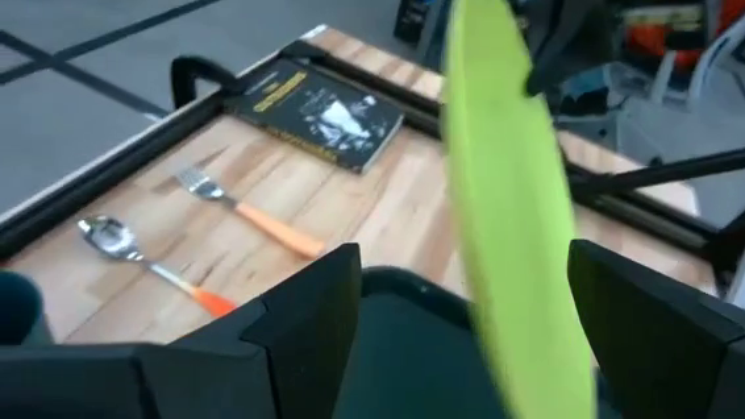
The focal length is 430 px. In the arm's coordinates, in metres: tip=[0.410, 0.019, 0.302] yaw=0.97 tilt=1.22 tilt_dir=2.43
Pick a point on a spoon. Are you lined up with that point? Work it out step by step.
Spoon: at (107, 233)
Where the gripper would land, going straight down: below the image
Offset right in the image ≈ -0.235 m
Offset up in the image ≈ 0.195 m
Image right, in the arm's axes = (cos(yaw), sin(yaw)) = (cos(0.97), sin(0.97)) = (0.565, 0.825)
Image up, in the arm's axes = (-sin(yaw), cos(yaw)) = (-0.825, 0.565)
Move = offset right × image right + offset up × image up = -0.235 × (0.565, 0.825) + 0.195 × (-0.825, 0.565) = (-0.294, -0.084) m
Target = tip + move = (0.410, 0.019) + (-0.294, -0.084) = (0.116, -0.065) m
Distance to move = √((-0.294)² + (-0.084)²) = 0.306 m
Lined up (within 0.02 m)? 0.306 ≥ 0.02, so no
